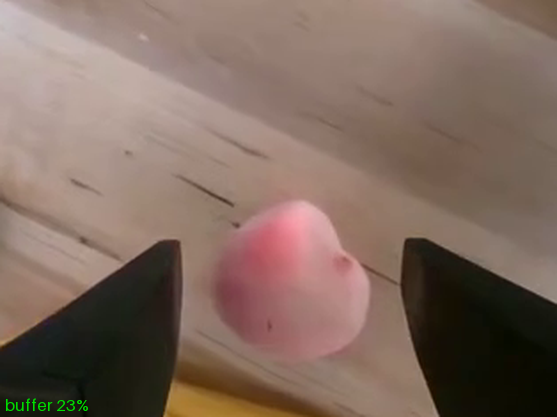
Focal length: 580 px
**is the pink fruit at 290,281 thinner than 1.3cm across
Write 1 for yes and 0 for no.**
0

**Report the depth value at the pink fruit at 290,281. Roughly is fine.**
The pink fruit at 290,281 sits about 12cm away.

